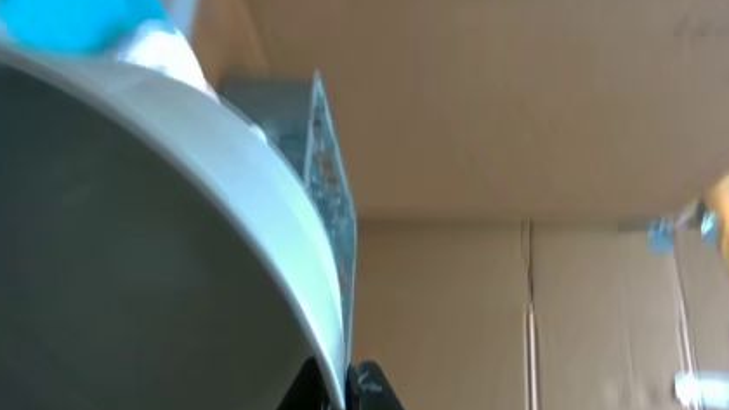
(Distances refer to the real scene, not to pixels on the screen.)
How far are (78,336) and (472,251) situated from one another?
1116mm

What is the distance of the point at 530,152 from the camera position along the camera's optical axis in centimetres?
95.5

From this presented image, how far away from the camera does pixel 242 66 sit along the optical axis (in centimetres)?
61.7

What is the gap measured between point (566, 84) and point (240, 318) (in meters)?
0.75

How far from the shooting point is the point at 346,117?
90.4cm

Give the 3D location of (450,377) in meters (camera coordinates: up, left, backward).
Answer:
(-0.338, -0.168, -1.126)

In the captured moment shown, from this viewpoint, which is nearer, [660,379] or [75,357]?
[75,357]

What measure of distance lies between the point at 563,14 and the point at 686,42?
0.531 ft

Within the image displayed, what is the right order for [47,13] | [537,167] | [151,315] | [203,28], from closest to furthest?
1. [151,315]
2. [47,13]
3. [203,28]
4. [537,167]

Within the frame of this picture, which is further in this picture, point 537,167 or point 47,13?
point 537,167

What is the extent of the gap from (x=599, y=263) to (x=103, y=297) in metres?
1.19

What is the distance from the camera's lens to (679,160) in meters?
0.94

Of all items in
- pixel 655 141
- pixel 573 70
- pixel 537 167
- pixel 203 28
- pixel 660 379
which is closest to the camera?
pixel 203 28

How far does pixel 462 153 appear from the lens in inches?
38.49

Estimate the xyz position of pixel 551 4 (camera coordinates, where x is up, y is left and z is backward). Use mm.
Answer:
(234, -217, -656)

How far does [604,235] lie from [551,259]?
0.13 m

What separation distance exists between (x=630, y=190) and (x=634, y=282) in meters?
0.23

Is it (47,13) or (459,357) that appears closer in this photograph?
(47,13)

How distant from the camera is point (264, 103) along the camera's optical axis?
1.917 feet

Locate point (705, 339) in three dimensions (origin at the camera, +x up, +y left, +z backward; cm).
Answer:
(-26.2, -66.5, -112.8)

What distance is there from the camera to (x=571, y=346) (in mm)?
1133

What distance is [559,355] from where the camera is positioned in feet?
3.70

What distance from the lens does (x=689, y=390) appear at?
3.600 feet
